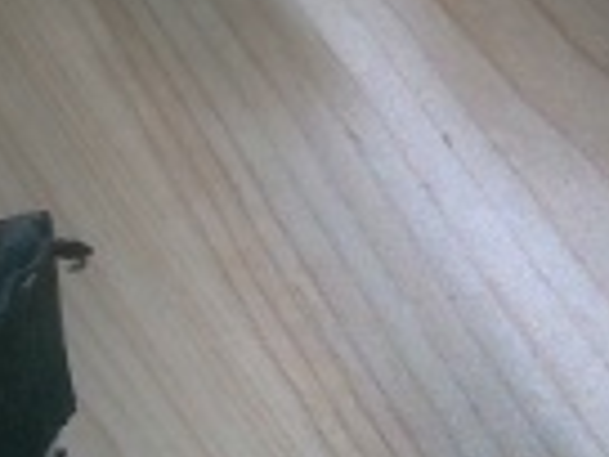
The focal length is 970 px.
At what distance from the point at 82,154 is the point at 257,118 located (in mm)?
34

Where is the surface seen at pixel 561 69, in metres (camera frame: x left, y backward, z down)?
(-0.050, -0.184, -0.031)

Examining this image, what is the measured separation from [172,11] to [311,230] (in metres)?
0.058

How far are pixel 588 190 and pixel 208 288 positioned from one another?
71mm

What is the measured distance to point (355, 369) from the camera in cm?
16.5

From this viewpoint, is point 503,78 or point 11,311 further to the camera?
point 503,78

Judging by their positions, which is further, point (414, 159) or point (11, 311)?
point (414, 159)

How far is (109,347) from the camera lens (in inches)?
6.82

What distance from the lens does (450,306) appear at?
0.168m

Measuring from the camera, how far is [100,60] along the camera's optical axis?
19.8 cm

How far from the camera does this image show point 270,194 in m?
0.181

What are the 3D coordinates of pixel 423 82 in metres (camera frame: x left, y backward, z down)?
(-0.023, -0.187, -0.028)

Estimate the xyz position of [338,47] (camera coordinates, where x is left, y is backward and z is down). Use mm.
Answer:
(-7, -192, -36)

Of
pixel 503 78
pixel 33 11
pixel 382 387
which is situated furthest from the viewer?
pixel 33 11

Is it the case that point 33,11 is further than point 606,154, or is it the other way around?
point 33,11

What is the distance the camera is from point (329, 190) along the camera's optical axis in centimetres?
18.0

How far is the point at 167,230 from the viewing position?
0.593 ft

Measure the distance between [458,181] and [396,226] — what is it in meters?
0.014

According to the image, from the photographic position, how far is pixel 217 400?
16.6 cm

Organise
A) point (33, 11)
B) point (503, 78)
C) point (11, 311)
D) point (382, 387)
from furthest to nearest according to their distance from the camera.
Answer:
point (33, 11) > point (503, 78) > point (382, 387) > point (11, 311)

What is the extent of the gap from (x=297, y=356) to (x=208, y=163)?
0.042 metres

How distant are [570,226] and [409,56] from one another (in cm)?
4.7

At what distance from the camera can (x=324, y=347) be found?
16.8 centimetres
